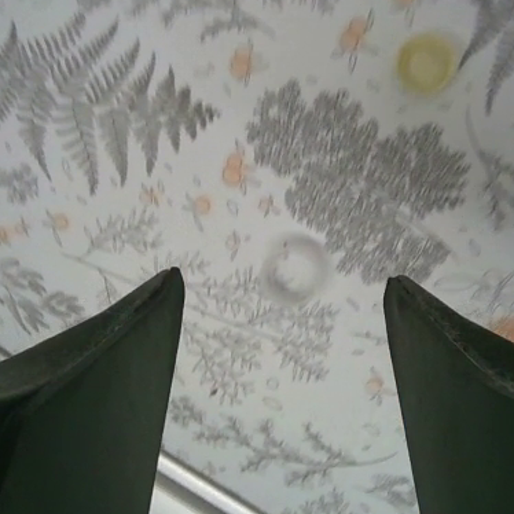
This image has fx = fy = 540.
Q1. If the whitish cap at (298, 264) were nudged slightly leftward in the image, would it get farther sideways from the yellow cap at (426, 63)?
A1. yes

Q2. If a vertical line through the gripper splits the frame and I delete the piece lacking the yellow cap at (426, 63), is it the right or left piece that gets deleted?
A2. left

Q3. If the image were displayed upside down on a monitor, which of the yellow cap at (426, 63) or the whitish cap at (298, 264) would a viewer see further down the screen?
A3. the yellow cap

